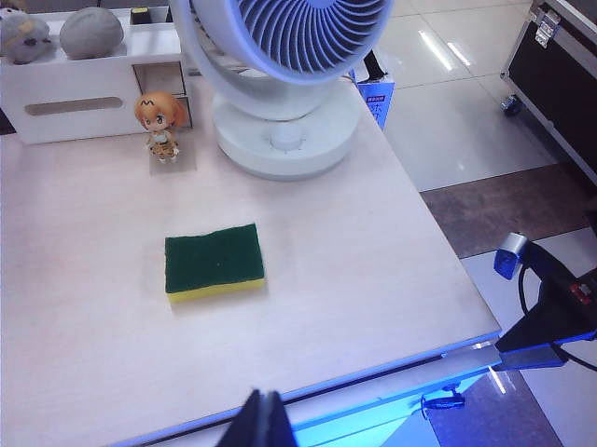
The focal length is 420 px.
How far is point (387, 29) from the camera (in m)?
2.29
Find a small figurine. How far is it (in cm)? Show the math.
Position in the image: (159, 111)
Endpoints: (153, 92), (176, 155)
Span in the image = √((176 − 153)² + (155 − 92)²) = 67 px
Real span ≈ 8.2 cm
Depth = focal length × real span / span in the image = 420 × 8.2 / 67 = 51.4 cm
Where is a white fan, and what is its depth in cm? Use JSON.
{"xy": [286, 115], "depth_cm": 55.8}
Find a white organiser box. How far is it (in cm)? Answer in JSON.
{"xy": [59, 98], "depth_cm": 54.4}
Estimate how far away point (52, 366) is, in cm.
41.3
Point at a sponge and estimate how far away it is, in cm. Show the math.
Position in the image: (220, 261)
Endpoints: (165, 271), (260, 255)
Span in the image = √((260 − 165)² + (271 − 255)²) = 96 px
Real span ≈ 10.0 cm
Depth = focal length × real span / span in the image = 420 × 10.0 / 96 = 43.8 cm
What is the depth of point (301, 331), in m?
0.45
